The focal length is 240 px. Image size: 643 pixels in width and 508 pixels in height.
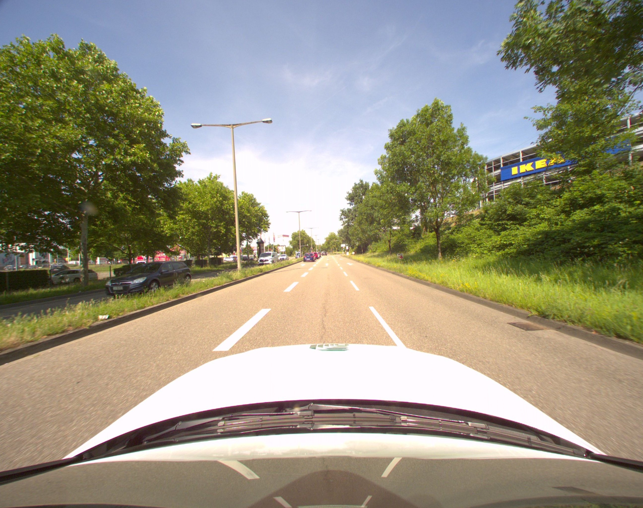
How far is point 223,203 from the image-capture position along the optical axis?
26552 mm

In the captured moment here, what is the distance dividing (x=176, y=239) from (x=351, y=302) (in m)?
41.6

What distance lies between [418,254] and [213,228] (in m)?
23.1

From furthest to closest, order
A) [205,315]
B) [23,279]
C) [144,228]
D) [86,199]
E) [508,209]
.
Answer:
1. [144,228]
2. [23,279]
3. [508,209]
4. [86,199]
5. [205,315]

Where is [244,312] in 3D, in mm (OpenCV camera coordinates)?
(-2157, 1561, 6364)

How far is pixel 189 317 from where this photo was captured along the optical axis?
590 cm

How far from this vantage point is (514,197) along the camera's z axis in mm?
16763

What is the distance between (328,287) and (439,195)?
13042mm

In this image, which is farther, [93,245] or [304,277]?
[93,245]

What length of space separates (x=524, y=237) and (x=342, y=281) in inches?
397

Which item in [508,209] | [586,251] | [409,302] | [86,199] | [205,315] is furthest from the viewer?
[508,209]

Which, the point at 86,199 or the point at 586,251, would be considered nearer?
the point at 586,251

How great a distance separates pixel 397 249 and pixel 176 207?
29.9m

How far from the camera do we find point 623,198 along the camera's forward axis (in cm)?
1160

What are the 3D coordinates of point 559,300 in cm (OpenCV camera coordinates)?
(473, 95, 488)

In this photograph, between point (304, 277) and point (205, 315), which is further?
point (304, 277)

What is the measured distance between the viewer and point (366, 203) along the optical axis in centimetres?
3157

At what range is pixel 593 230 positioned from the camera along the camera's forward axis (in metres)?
10.2

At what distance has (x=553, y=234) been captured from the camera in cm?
1159

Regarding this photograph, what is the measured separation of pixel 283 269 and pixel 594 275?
66.2 feet

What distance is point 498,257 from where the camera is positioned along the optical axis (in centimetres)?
1314

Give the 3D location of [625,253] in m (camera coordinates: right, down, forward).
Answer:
(10.62, 0.03, 8.54)

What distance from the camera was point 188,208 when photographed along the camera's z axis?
25329 millimetres
